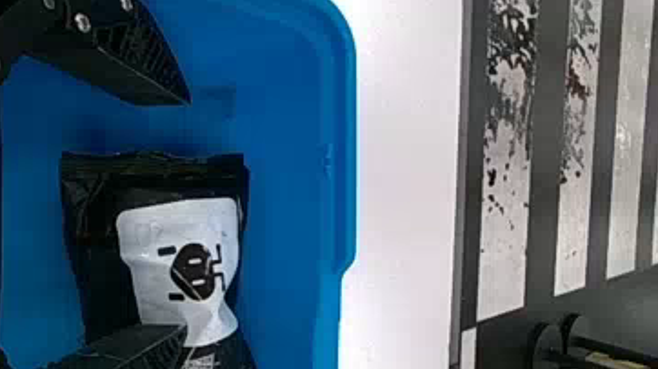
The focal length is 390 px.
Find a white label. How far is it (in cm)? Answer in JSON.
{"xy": [179, 242], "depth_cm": 17.9}
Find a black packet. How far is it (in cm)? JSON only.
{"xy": [155, 204], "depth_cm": 17.4}
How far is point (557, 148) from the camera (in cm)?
206.1
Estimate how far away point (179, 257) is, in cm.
17.9
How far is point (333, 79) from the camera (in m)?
0.178
